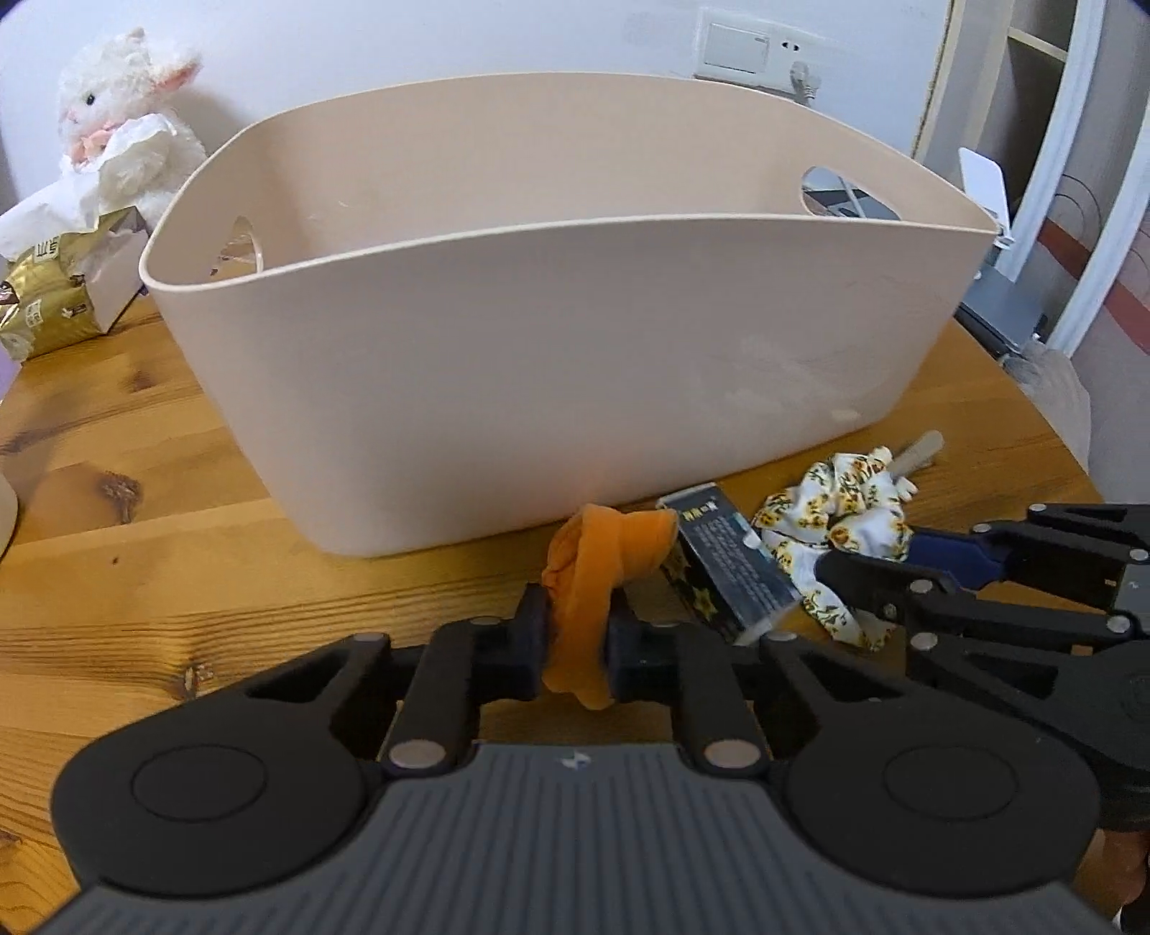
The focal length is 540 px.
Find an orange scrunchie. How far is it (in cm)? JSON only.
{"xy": [604, 562], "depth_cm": 12.9}
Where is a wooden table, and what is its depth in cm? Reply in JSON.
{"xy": [144, 576], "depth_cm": 16.1}
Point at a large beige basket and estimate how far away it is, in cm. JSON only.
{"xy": [540, 346], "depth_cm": 11.2}
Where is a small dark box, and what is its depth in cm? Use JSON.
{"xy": [727, 569], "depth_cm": 15.7}
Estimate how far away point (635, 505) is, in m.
0.190
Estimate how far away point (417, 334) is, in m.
0.099
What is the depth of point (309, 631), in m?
0.158
